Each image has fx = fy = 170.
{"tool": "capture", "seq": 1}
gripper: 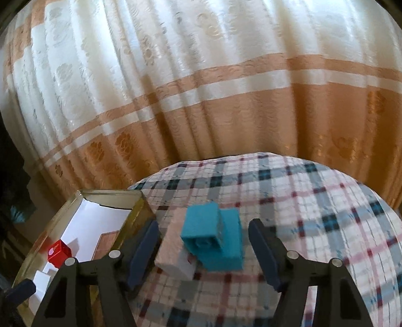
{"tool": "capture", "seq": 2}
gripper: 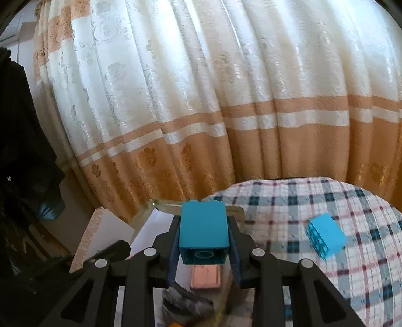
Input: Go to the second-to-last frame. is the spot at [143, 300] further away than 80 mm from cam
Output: yes
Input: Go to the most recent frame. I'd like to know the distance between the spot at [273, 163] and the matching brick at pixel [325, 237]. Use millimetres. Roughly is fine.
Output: 257 mm
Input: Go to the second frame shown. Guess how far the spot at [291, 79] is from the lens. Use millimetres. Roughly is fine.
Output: 291 mm
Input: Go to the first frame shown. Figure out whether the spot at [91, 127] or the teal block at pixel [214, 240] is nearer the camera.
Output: the teal block at pixel [214, 240]
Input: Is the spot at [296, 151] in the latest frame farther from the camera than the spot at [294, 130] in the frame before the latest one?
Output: yes
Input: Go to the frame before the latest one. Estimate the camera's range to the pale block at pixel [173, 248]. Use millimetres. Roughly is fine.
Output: 145 mm
